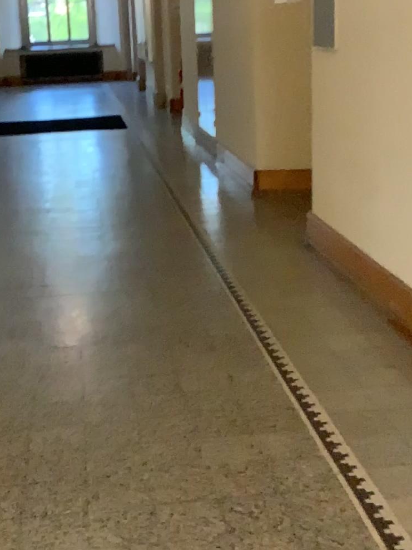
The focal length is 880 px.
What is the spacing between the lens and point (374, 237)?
174 inches

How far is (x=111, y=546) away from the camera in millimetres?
2546

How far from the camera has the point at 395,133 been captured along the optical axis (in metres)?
4.05

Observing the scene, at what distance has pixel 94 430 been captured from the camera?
3250mm

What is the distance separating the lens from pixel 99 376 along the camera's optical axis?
3.73m

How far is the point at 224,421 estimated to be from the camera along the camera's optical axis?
10.8 ft

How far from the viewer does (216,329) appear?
4199 mm

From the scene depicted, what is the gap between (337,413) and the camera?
3311 mm

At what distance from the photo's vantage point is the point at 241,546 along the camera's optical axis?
254cm

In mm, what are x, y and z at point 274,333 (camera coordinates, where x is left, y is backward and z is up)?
(-314, -4121, -270)
